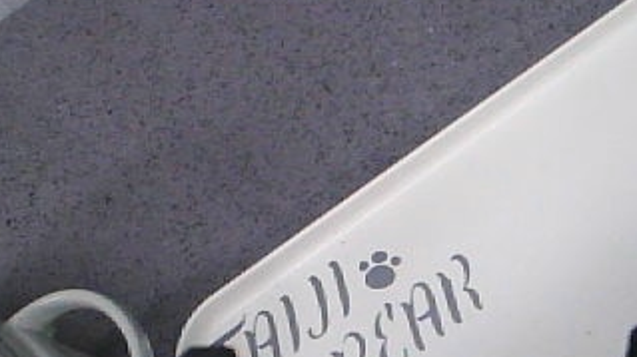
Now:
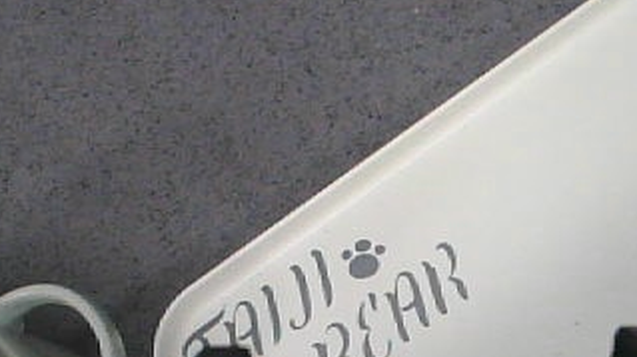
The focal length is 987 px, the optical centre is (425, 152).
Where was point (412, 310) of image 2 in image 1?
[427, 319]
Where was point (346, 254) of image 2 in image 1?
[363, 265]
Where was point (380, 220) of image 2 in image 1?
[396, 232]
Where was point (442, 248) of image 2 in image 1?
[456, 259]
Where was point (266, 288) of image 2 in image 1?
[285, 298]
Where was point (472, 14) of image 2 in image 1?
[485, 34]
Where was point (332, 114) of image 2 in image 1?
[349, 130]
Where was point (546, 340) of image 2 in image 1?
[558, 348]
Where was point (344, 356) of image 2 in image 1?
out of view
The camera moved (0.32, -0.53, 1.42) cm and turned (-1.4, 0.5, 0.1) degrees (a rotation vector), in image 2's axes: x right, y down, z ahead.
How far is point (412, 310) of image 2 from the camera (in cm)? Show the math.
Same point in image 1: (427, 319)
Lens distortion: small
Corrected for the turn = (427, 319) rotated by (1.4, -0.5, -0.1) degrees = (419, 294)
Shift in y = 294 - 310 = -16 px
Pixels from centre = 294 - 152 = 142 px
Depth = (focal length × move down - pixels from centre × move ahead) / shift = (987 × (-0.53) - 142 × 1.42) / (-16) = (-523.11 - 201.64) / (-16) = -724.75 / (-16) = 45.3 cm
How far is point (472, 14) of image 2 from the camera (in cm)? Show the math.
Same point in image 1: (485, 34)
Lens distortion: small
Corrected for the turn = (485, 34) rotated by (1.4, -0.5, -0.1) degrees = (476, 9)
Shift in y = 9 - 14 = -5 px, too small to triangulate
Estimated depth ≈ 52.4 cm
